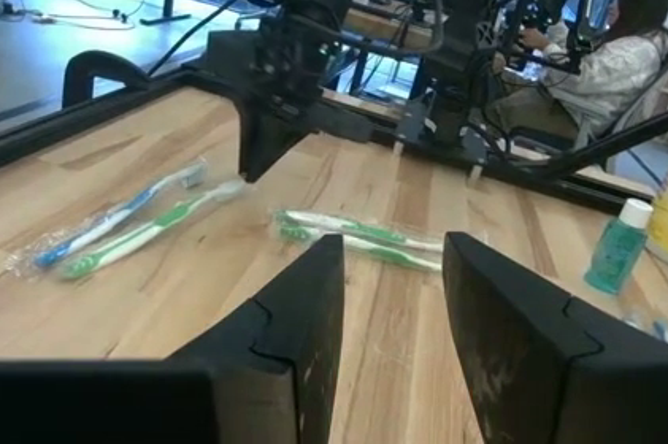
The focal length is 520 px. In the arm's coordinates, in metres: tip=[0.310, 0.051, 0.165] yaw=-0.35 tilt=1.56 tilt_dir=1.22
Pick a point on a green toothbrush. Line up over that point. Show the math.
Green toothbrush: at (124, 244)
Where the gripper would land: below the image
Gap right in the image ≈ -0.138 m
Gap up in the image ≈ 0.230 m
Image right, in the arm's axes = (cos(yaw), sin(yaw)) = (cos(-0.35), sin(-0.35)) = (0.939, -0.343)
Image up, in the arm's axes = (-sin(yaw), cos(yaw)) = (0.343, 0.939)
Move = gap right * image right + gap up * image up = -0.138 * (0.939, -0.343) + 0.230 * (0.343, 0.939) = (-0.051, 0.263) m
Goal = tip + move = (0.310, 0.051) + (-0.051, 0.263) = (0.259, 0.314) m
Length of the move = sqrt((-0.051)^2 + 0.263^2) = 0.268 m
Lined up before the move (within 0.02 m)? 0.268 >= 0.02, so no
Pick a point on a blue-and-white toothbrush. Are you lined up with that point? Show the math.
Blue-and-white toothbrush: at (188, 175)
Where the gripper would land: below the image
Gap right in the image ≈ -0.126 m
Gap up in the image ≈ 0.337 m
Image right, in the arm's axes = (cos(yaw), sin(yaw)) = (cos(-0.35), sin(-0.35)) = (0.939, -0.343)
Image up, in the arm's axes = (-sin(yaw), cos(yaw)) = (0.343, 0.939)
Move = gap right * image right + gap up * image up = -0.126 * (0.939, -0.343) + 0.337 * (0.343, 0.939) = (-0.003, 0.360) m
Goal = tip + move = (0.310, 0.051) + (-0.003, 0.360) = (0.307, 0.411) m
Length of the move = sqrt((-0.003)^2 + 0.360^2) = 0.360 m
Lined up (within 0.02 m)? 0.360 >= 0.02, so no
